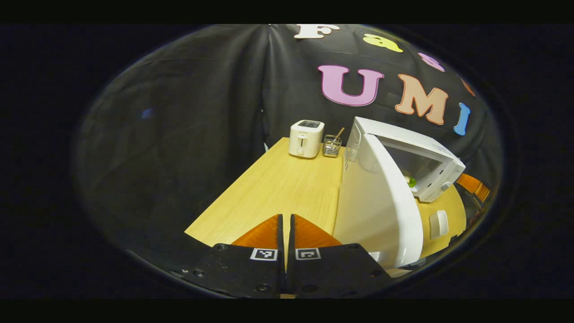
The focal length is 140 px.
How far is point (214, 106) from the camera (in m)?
0.445
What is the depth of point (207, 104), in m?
0.414
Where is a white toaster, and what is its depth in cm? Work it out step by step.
Pixel: (306, 135)
Opposite edges: (289, 136), (321, 141)
Apparent span = sqrt((321 - 289)**2 + (141 - 136)**2) = 32 px
Real span ~ 13.2 cm
Depth = focal length * real span / apparent span = 140 * 13.2 / 32 = 57.8 cm
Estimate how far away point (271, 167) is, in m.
0.540
